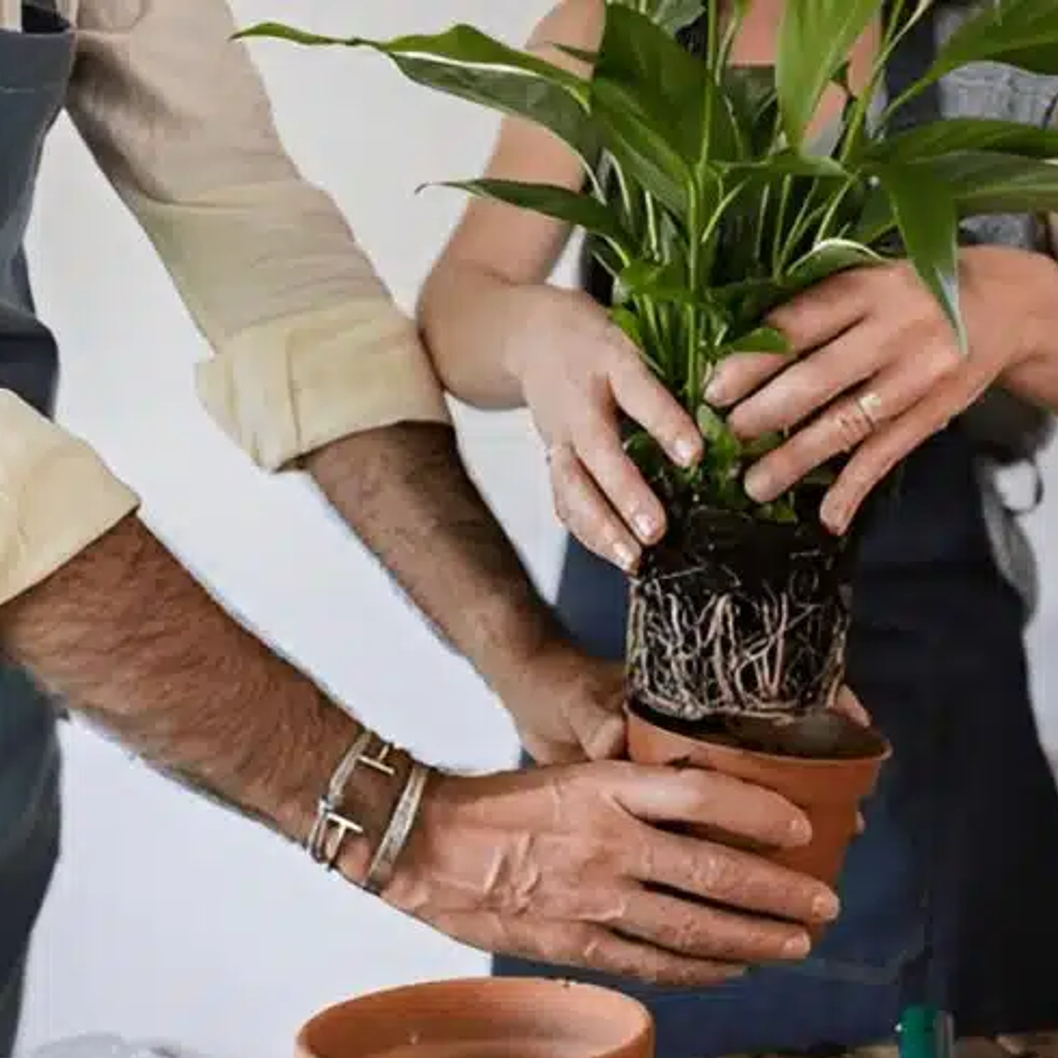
the exposed plant root how wide
Answer in cm. Spell it out.
=> nine centimetres
Find the distance between the exposed plant root and the camera. Answer in cm. Spell it out.
=> one hundred twenty-six centimetres
